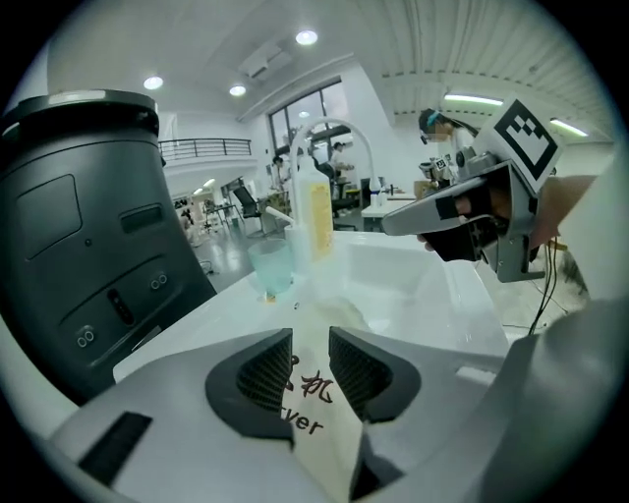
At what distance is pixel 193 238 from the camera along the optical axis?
2.959m

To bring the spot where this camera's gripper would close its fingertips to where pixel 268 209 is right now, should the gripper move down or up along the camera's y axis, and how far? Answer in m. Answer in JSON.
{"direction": "up", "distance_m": 0.133}

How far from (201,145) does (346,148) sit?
4.715 metres

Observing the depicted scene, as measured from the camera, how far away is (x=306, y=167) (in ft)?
1.038

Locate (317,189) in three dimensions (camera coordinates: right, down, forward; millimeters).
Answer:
(10, -151, 331)

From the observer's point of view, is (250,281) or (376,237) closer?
(250,281)

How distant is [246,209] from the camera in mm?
2557

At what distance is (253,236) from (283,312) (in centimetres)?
303.3

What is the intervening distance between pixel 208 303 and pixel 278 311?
0.458ft

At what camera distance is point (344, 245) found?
0.485 metres

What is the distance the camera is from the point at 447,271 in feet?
0.850

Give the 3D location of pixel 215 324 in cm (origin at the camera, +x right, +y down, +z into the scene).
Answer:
(-16.7, 12.2, 21.4)

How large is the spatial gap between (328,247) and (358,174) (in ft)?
14.362

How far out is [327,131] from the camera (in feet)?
12.830

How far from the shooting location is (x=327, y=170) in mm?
2181

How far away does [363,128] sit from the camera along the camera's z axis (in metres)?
3.289

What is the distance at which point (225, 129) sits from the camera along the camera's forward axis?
13.045 feet

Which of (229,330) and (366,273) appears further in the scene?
(366,273)

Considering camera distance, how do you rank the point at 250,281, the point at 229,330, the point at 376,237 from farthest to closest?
the point at 376,237, the point at 250,281, the point at 229,330

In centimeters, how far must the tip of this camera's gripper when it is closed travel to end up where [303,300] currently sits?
21.9

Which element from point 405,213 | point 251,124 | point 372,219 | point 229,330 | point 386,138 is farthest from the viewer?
point 251,124

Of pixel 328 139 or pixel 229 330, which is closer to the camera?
pixel 229 330

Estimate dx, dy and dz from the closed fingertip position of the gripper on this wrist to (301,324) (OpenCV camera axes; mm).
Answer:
(-34, 97, 187)

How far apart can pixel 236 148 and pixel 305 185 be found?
6.448 metres

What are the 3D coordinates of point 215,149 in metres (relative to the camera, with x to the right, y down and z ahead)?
(-3.409, -3.636, 4.009)

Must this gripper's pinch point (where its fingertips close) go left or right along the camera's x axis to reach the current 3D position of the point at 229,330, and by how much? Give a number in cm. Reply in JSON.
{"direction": "left", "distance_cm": 14.6}

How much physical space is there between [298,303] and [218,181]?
19.791 ft
